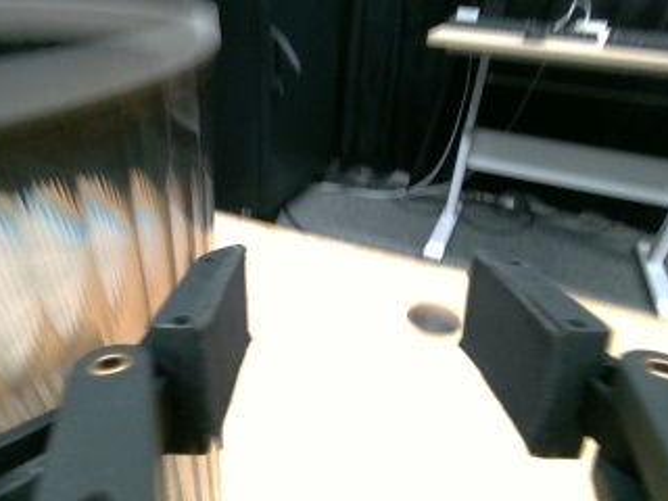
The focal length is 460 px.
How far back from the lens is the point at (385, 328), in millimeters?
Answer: 406 mm
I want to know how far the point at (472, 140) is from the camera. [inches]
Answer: 67.4 in
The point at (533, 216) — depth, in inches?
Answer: 76.9 in
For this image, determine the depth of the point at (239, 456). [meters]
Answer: 0.296 m
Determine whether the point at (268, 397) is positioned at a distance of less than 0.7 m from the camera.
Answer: yes
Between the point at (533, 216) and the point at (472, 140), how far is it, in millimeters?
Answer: 485 mm
